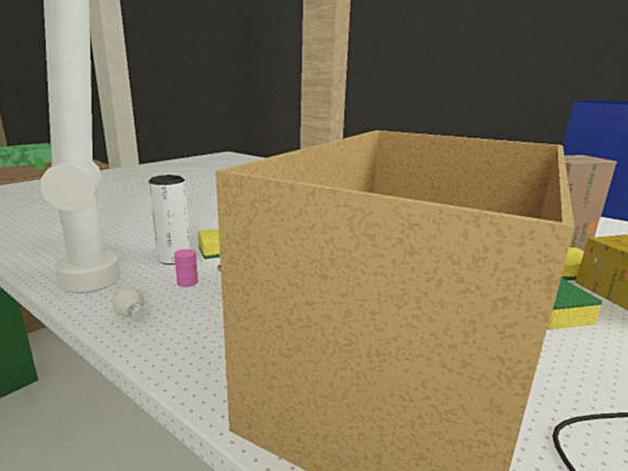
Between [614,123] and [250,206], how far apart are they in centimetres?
169.6

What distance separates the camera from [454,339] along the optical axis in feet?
0.733

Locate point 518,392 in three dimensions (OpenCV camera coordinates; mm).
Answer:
(104, 80, 215)

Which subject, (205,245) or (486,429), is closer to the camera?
(486,429)

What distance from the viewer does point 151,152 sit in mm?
2644

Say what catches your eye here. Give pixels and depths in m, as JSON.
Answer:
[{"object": "cylinder", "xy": [185, 268], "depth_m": 0.567}, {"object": "bulb", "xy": [129, 303], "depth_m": 0.481}, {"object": "can", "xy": [168, 216], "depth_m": 0.613}]

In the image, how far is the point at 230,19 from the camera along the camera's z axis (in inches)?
94.17

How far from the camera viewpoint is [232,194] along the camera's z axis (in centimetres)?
26.7

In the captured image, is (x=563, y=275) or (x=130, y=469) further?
(x=130, y=469)

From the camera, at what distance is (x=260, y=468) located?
0.313 metres

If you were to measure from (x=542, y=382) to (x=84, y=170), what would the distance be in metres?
0.567

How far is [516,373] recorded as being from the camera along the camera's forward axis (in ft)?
0.699

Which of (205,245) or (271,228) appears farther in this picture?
(205,245)

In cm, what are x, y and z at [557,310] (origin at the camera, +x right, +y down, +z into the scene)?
(28.8, 9.0, 49.9)

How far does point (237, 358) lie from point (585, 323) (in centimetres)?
44.2

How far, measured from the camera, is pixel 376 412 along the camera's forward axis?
264 millimetres

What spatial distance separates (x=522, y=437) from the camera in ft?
1.157

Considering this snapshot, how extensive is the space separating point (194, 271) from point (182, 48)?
2.275 m
